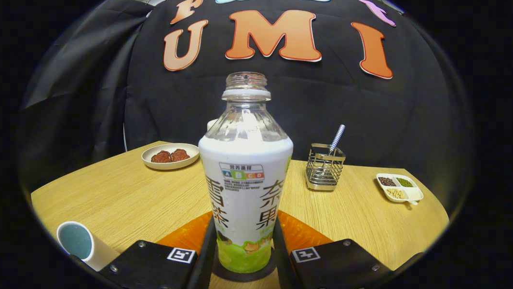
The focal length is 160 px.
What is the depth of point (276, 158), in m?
0.079
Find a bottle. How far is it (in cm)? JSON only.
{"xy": [244, 144], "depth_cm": 7.6}
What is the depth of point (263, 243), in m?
0.102
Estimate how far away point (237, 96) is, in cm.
8.5
